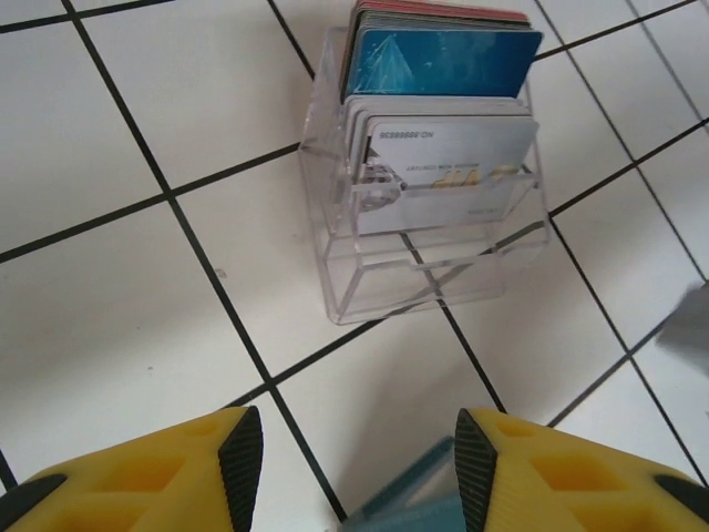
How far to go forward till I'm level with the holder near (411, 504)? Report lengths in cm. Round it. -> approximately 7 cm
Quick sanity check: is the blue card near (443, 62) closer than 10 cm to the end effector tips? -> no
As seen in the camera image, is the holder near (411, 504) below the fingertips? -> yes
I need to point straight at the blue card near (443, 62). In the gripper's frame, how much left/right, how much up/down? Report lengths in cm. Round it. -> right by 4 cm, up by 7 cm
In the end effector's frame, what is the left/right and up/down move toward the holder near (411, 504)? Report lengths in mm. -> right by 26 mm, down by 120 mm
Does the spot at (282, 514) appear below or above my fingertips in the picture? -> below
